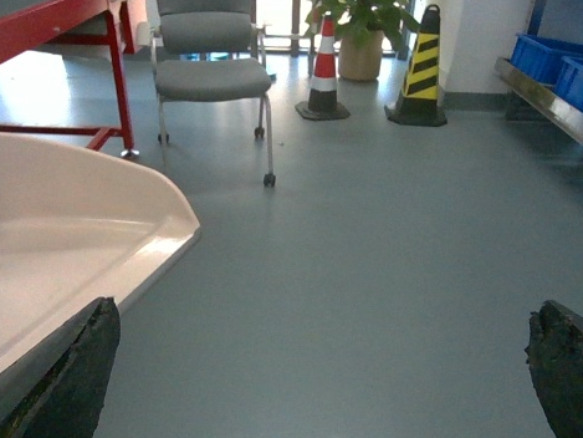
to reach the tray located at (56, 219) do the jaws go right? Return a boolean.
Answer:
False
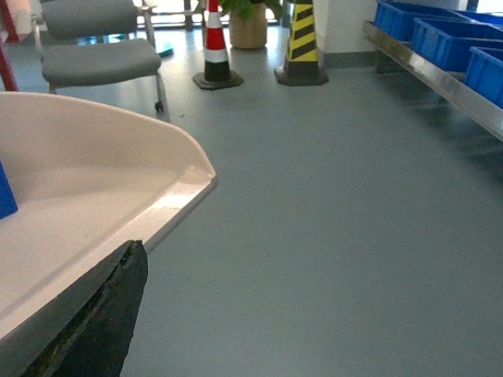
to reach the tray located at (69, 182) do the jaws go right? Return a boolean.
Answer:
False
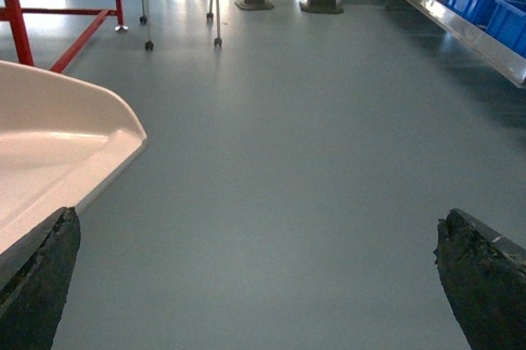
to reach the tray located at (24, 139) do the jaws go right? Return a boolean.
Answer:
False
